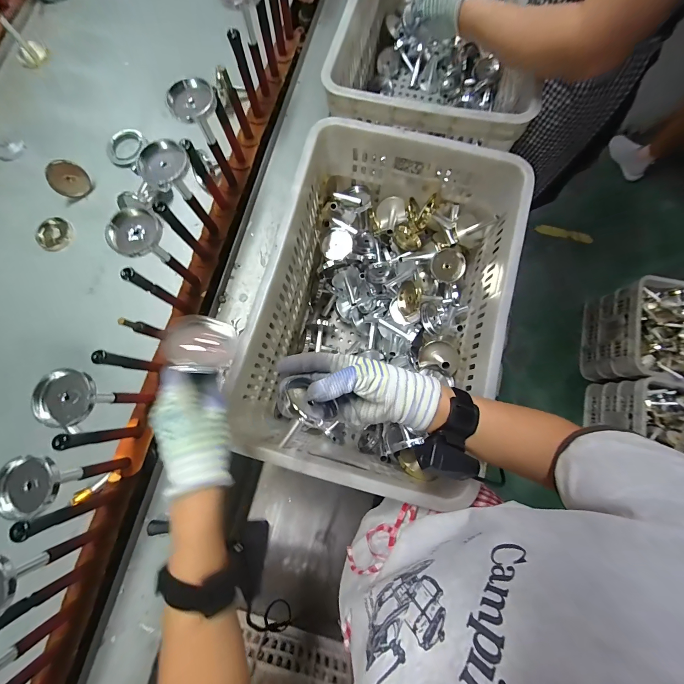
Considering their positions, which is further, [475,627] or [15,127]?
[15,127]

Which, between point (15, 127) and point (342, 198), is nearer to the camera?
point (342, 198)

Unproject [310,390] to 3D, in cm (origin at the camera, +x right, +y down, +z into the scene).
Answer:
(-3.3, 5.2, 34.0)

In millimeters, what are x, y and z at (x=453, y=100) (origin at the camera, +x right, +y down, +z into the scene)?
(260, -562, 739)

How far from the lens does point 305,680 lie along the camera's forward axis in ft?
1.655

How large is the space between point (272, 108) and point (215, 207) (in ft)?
0.793

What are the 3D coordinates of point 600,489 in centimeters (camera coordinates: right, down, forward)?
(20.9, 11.9, 25.6)

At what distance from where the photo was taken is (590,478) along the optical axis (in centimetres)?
27.1

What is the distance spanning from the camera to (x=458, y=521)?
325 millimetres

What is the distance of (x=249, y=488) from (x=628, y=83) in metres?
0.957

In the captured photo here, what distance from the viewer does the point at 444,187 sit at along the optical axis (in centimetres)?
58.2

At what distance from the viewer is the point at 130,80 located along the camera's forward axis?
67.4 centimetres

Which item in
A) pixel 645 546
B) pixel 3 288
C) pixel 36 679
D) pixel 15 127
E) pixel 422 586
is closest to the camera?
pixel 645 546

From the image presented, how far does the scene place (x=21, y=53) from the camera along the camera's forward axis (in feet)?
2.240

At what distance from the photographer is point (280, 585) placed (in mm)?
650

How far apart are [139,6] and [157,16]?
53 mm

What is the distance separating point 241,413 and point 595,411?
1.222 meters

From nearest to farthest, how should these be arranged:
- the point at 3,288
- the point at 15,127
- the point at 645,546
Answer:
the point at 645,546, the point at 3,288, the point at 15,127

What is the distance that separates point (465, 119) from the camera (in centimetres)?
49.1

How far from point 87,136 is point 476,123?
76.3cm

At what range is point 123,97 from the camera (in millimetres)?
671

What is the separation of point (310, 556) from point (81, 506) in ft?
1.397
